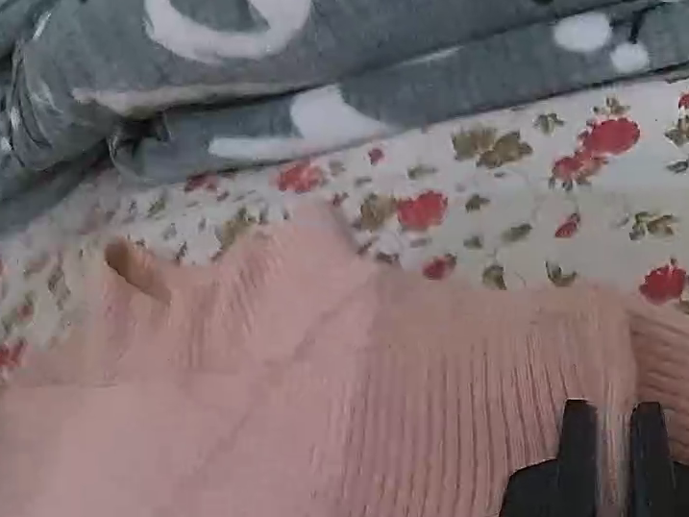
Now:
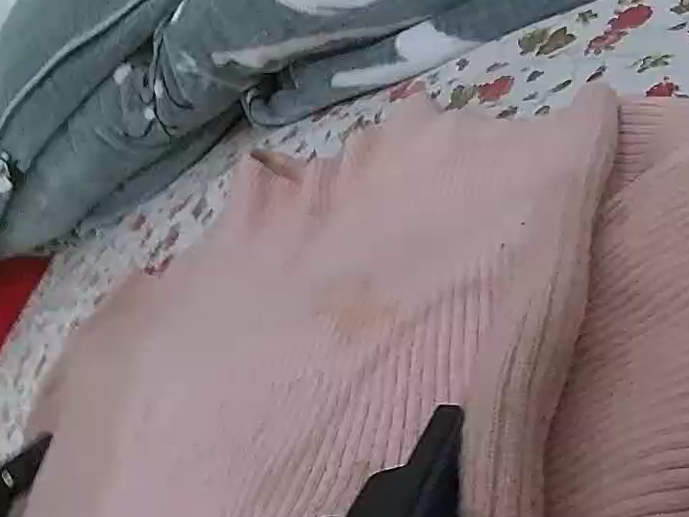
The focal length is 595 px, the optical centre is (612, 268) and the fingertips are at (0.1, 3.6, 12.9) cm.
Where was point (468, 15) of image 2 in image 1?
[387, 88]
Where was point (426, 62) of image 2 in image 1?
[328, 142]
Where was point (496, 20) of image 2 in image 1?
[423, 101]
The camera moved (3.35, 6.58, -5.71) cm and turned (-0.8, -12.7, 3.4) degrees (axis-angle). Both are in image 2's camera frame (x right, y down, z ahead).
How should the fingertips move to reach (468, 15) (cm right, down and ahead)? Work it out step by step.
Same point in image 1: (387, 88)
Lens distortion: too large to triangulate
Estimated depth ≈ 30.2 cm
Right of the camera ≈ -8.0 cm
Down from the camera ≈ -14.1 cm
Offset = (right, down, depth) - fingertips = (-8.0, -14.1, 30.2) - (0.1, 3.6, 12.9) = (-8.1, -17.7, 17.3) cm
Between the fingers? no
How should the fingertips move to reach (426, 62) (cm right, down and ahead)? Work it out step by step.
Same point in image 1: (328, 142)
Lens distortion: too large to triangulate
Estimated depth ≈ 31.5 cm
Right of the camera ≈ -10.7 cm
Down from the camera ≈ -11.8 cm
Offset = (right, down, depth) - fingertips = (-10.7, -11.8, 31.5) - (0.1, 3.6, 12.9) = (-10.8, -15.4, 18.6) cm
Between the fingers? no
